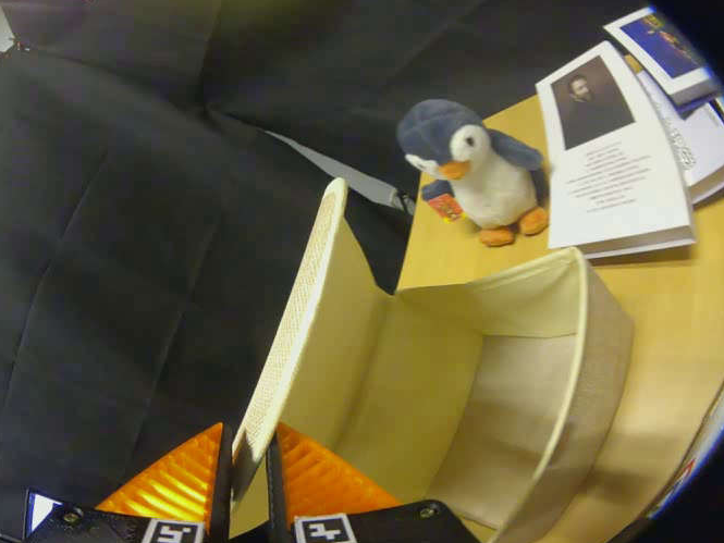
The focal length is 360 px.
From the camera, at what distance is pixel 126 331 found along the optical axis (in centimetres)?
73.1

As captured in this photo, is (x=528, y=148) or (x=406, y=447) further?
(x=528, y=148)

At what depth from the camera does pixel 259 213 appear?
0.977m

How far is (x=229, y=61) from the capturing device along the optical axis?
0.705 meters

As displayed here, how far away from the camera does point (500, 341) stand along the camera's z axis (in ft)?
1.362

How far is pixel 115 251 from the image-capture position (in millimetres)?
746

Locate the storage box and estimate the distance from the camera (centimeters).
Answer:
[522,387], 35.7 centimeters

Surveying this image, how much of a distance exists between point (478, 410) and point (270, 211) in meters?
0.827

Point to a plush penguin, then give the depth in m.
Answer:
(478, 170), 0.391 m

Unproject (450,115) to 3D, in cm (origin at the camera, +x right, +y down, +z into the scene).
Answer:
(10.8, -18.8, 34.8)

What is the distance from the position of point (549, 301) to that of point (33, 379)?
102.5cm

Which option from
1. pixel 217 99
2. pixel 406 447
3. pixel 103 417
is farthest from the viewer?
pixel 217 99

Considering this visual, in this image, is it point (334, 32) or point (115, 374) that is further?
point (115, 374)

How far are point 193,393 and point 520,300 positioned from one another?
0.833 m

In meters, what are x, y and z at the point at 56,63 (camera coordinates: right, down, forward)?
(-0.907, -0.837, 0.650)

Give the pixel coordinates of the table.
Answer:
[685, 311]

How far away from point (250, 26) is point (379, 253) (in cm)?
85.0

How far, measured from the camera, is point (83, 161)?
0.714 m

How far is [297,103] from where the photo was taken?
33.10 inches

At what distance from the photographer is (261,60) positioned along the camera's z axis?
69.0 centimetres
